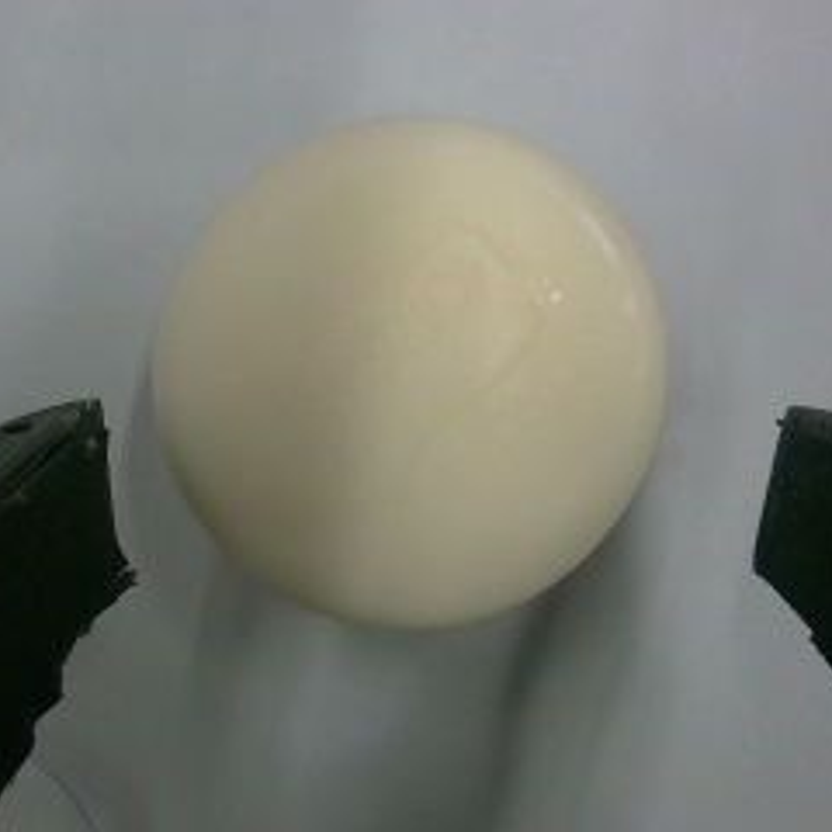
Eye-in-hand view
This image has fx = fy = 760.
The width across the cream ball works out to 64 millimeters.
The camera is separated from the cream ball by 90 millimeters.
